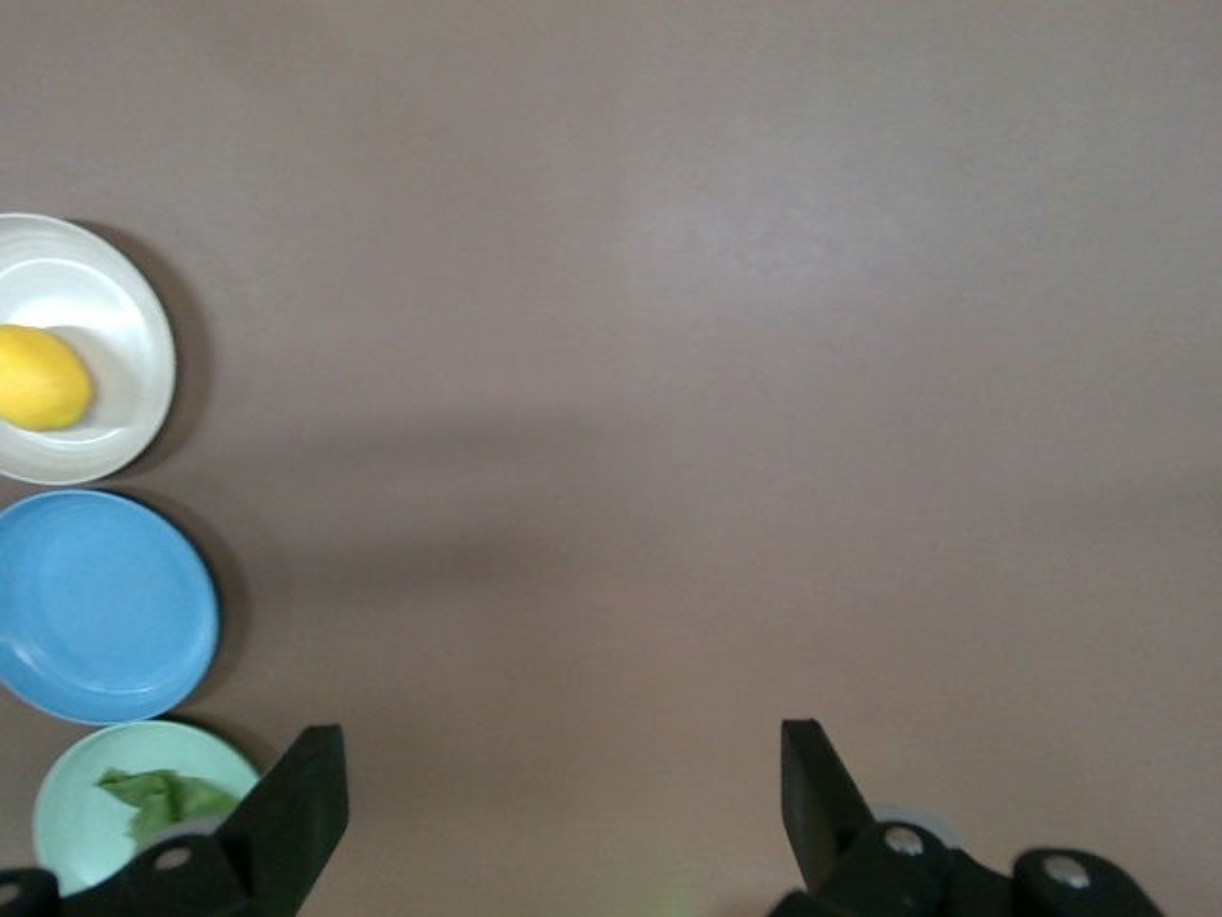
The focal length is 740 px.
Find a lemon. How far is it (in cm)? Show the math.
Position in the image: (41, 375)
Endpoints: (47, 331), (47, 430)
Size in pixels = 430 - 331 = 99 px
Physical size ~ 7.2 cm
Distance = focal length * physical size / size in pixels = 740 * 7.2 / 99 = 53.8 cm
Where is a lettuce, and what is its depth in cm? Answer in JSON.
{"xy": [165, 799], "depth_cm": 61.0}
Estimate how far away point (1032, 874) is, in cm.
9.5
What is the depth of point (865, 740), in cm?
61.5
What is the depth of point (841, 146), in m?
0.530
